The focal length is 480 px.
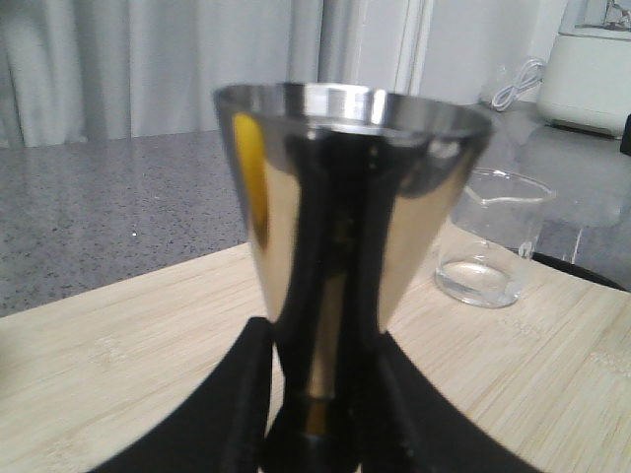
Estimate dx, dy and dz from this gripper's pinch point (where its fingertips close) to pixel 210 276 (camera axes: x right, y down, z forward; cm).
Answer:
(-5.4, -0.2, 13.4)

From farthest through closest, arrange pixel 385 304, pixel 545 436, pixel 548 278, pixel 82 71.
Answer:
pixel 82 71, pixel 548 278, pixel 545 436, pixel 385 304

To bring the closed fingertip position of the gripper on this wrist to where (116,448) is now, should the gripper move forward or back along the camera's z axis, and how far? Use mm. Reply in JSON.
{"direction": "forward", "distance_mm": 33}

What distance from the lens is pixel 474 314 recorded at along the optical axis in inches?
9.54

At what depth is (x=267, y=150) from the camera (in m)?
0.066

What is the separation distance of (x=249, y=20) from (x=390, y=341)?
2.004 feet

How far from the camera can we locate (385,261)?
77mm

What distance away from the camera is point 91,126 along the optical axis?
1.767 ft

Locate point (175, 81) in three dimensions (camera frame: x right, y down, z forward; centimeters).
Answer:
(-16.8, -16.2, 58.5)

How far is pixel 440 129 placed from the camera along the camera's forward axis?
99 mm

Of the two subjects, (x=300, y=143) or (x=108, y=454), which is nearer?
(x=300, y=143)

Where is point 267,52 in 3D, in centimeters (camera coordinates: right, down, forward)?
(-6.6, -22.3, 66.5)

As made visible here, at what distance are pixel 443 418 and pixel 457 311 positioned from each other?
175mm

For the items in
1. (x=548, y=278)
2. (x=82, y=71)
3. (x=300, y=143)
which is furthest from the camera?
(x=82, y=71)

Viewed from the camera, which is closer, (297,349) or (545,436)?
(297,349)

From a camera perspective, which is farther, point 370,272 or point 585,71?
point 585,71

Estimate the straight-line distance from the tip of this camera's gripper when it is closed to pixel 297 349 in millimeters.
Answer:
27

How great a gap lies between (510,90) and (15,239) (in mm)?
998

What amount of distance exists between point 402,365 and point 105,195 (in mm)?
350

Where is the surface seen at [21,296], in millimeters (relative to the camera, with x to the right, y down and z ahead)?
(-149, 40, 249)

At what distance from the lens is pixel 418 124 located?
10.3 centimetres

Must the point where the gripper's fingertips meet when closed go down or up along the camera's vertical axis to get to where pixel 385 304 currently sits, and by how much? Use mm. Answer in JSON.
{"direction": "up", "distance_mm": 18}

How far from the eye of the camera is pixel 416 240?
7.7 centimetres

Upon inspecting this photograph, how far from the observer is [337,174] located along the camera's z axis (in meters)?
0.064

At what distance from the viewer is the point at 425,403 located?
80 mm

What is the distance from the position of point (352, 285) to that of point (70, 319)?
17.0 cm
